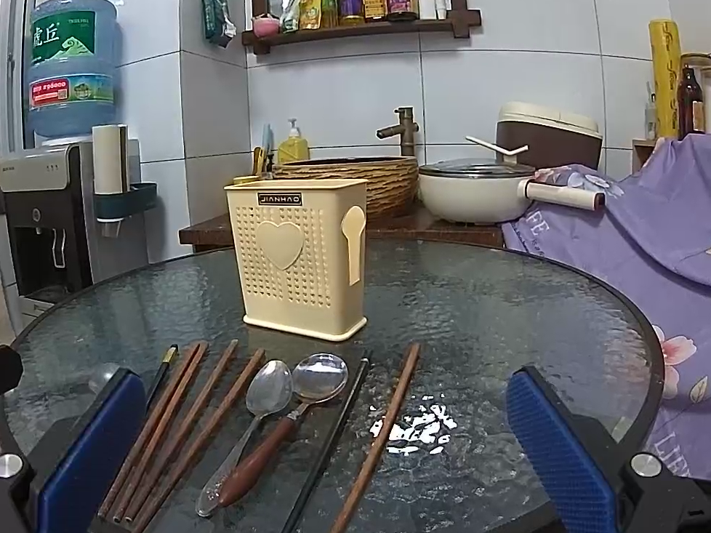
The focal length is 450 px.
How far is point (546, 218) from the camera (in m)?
0.864
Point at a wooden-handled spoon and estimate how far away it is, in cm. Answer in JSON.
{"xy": [295, 419], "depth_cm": 30.5}
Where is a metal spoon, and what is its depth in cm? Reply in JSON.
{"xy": [251, 426], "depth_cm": 29.9}
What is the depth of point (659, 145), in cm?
91.4
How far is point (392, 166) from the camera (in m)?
1.036
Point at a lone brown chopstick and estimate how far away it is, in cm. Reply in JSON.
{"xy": [376, 446], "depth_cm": 27.2}
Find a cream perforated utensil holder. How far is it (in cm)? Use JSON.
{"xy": [301, 267], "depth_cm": 44.4}
